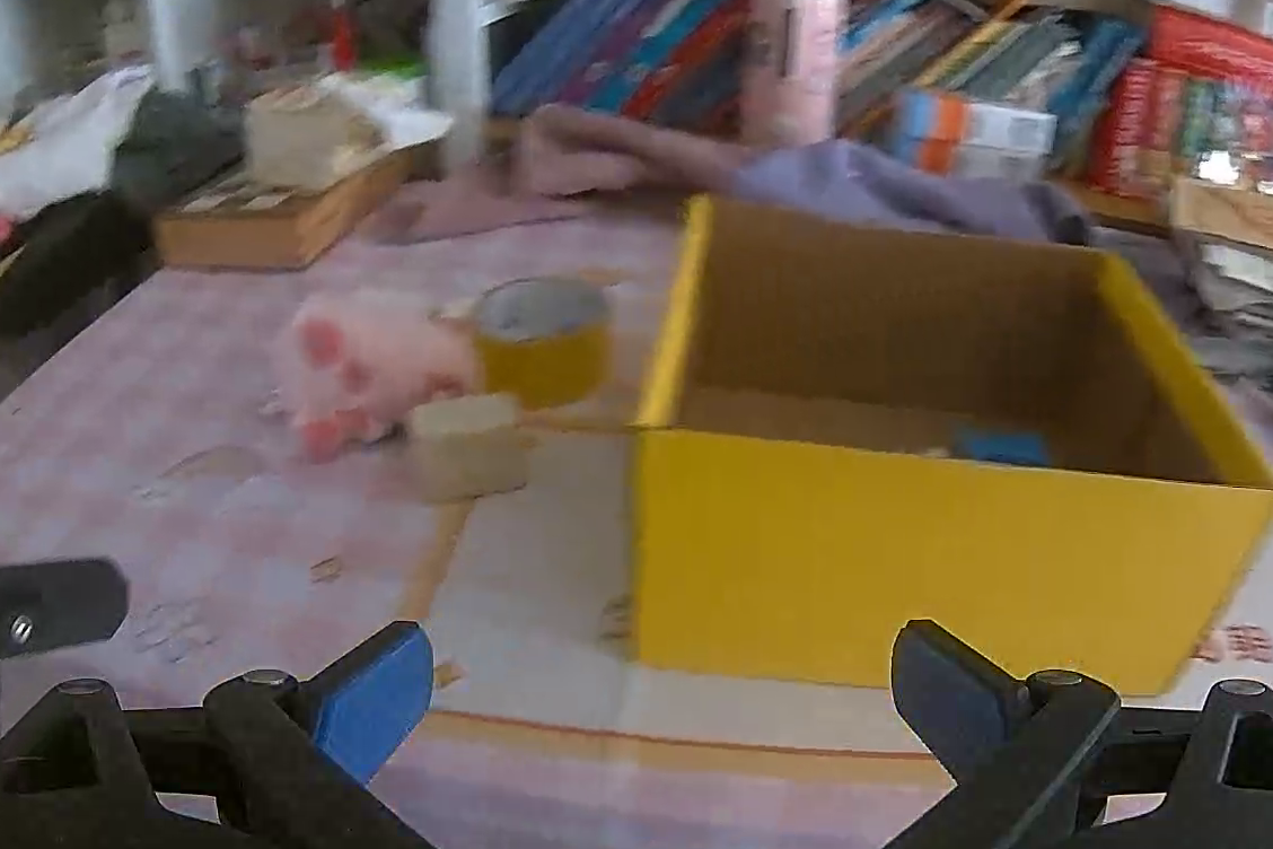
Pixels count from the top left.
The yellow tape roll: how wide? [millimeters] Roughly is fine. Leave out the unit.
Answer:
75
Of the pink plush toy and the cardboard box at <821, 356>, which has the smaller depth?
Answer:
pink plush toy
